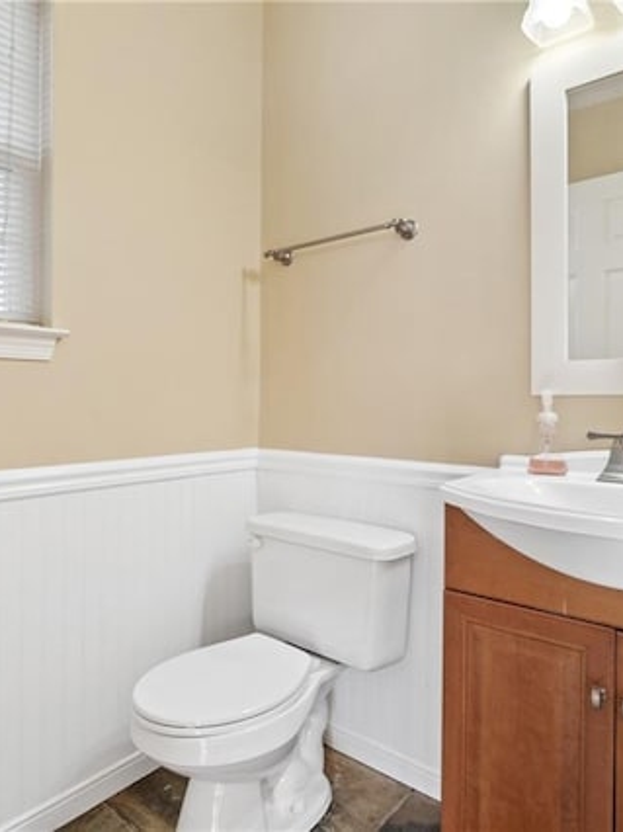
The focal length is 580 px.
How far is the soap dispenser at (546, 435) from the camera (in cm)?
132.7
